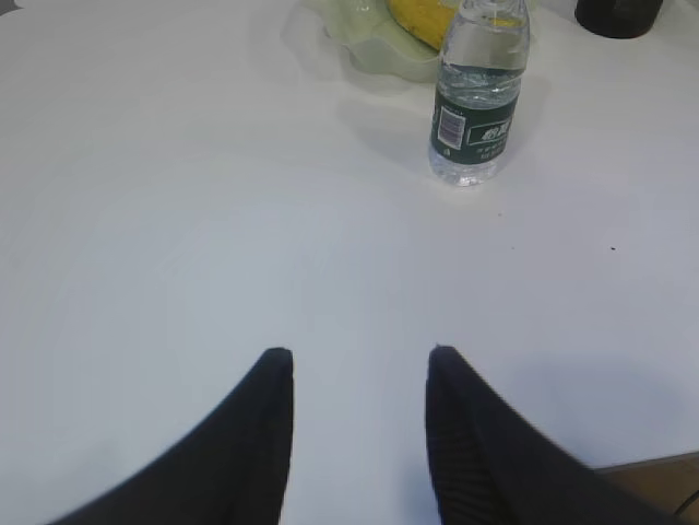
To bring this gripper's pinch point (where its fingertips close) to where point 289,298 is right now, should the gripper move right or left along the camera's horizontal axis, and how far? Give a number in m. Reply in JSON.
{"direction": "left", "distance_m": 0.045}

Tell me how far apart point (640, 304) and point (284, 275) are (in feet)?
0.82

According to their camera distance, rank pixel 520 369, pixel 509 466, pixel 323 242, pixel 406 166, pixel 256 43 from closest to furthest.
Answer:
pixel 509 466, pixel 520 369, pixel 323 242, pixel 406 166, pixel 256 43

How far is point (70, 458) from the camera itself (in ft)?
1.06

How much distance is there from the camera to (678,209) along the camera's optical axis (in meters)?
0.42

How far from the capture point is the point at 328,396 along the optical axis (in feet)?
1.12

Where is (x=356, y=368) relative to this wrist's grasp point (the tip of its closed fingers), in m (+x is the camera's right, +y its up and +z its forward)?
(0.003, -0.048, 0.231)

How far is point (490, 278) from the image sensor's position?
1.277ft

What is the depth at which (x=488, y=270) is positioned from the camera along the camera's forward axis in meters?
0.39

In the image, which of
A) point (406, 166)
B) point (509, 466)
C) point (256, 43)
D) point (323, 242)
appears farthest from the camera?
point (256, 43)

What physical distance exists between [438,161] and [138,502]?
38.9cm

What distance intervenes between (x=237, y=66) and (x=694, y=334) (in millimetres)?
456

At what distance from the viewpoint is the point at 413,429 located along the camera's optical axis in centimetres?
32.8

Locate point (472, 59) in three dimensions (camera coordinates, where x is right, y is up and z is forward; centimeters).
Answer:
(8.0, 12.1, 35.1)

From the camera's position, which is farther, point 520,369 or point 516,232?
point 516,232

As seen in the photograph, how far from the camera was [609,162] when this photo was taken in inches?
17.81

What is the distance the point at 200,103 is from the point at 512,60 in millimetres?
296

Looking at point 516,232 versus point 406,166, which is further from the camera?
point 406,166

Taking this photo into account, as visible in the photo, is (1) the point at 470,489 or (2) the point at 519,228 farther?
(2) the point at 519,228

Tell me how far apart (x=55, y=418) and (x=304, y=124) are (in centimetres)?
30.3

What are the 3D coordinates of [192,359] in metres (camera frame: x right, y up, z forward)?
(-0.104, -0.076, 0.359)

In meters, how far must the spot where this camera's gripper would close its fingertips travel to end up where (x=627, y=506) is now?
0.06

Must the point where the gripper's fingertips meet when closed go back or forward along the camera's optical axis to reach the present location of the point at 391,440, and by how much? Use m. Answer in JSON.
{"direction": "forward", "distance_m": 0.204}

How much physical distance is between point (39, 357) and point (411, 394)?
0.25m

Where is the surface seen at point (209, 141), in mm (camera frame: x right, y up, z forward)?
(-125, 93, 481)

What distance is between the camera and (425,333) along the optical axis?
14.37 inches

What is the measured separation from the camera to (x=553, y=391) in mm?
340
